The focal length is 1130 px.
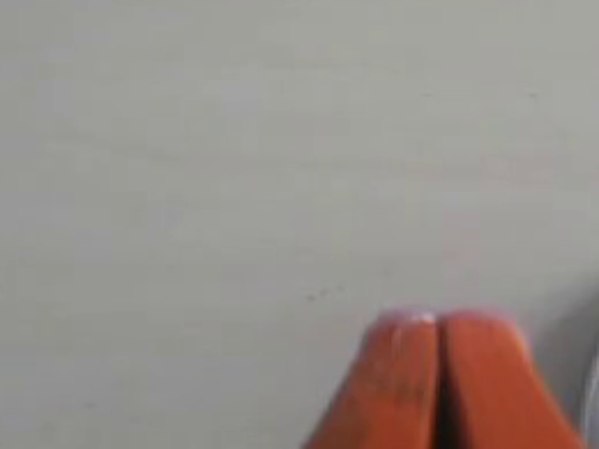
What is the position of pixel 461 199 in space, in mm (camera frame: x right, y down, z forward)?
(61, -9, 425)

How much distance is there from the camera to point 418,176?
1.425 ft

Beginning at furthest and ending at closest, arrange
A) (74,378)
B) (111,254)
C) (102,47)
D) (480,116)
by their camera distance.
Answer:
(102,47) > (480,116) > (111,254) > (74,378)

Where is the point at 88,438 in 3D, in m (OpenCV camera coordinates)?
(-0.059, 0.060, 0.344)

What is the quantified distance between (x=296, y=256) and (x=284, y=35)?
148 millimetres

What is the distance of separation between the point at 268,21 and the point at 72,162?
5.04 inches

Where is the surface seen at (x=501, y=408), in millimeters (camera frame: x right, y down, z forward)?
(17, 16, 97)

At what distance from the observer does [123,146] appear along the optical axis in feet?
1.475

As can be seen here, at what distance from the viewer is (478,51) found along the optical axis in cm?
50.4

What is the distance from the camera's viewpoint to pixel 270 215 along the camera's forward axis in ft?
1.368

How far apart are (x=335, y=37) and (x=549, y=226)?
0.152 m

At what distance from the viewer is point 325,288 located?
0.388m

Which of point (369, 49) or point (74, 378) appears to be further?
point (369, 49)

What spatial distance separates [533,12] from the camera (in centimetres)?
53.2

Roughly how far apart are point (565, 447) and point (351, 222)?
324 millimetres

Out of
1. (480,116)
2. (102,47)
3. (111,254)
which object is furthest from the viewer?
(102,47)

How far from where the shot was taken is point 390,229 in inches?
16.18

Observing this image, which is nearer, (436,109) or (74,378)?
(74,378)

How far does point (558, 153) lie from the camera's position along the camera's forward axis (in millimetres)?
446

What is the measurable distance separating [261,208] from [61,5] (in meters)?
0.173

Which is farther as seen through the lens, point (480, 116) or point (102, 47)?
point (102, 47)

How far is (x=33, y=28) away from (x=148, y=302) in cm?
18.6

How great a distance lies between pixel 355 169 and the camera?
0.438m
